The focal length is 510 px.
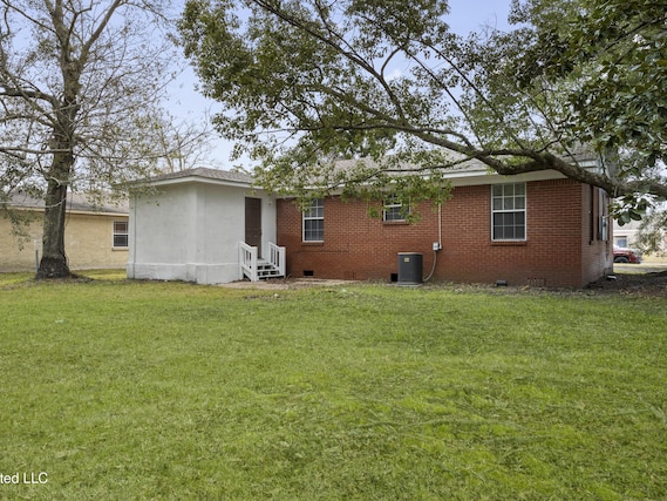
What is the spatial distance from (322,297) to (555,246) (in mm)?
6144

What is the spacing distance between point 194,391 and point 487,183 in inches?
428

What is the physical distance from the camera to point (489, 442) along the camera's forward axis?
3.03m

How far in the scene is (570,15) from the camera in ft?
28.9

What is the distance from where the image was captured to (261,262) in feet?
51.8

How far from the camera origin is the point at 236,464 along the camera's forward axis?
2.71 metres

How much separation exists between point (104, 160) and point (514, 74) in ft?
28.7

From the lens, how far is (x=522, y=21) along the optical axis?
9.16 meters

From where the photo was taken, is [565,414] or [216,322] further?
[216,322]

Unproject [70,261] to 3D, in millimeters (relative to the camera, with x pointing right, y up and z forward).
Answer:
(-11251, -451, 21424)

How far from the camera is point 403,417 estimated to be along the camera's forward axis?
11.2 ft

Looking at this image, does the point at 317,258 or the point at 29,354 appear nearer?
the point at 29,354

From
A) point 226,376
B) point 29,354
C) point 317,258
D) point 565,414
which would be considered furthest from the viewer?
point 317,258

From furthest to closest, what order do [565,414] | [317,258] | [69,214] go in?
[69,214] → [317,258] → [565,414]

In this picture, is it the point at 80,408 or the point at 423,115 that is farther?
the point at 423,115

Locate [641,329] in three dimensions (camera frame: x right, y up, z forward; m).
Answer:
(3.92, -1.00, 6.57)

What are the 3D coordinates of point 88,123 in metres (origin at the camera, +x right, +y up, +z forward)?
(-5.40, 2.79, 11.04)

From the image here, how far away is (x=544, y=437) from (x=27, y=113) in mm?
11998

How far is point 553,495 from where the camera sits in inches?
95.9

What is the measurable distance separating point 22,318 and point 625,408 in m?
7.79

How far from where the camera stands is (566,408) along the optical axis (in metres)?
3.60

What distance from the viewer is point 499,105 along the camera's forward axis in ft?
28.9

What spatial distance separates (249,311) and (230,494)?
5.99 metres
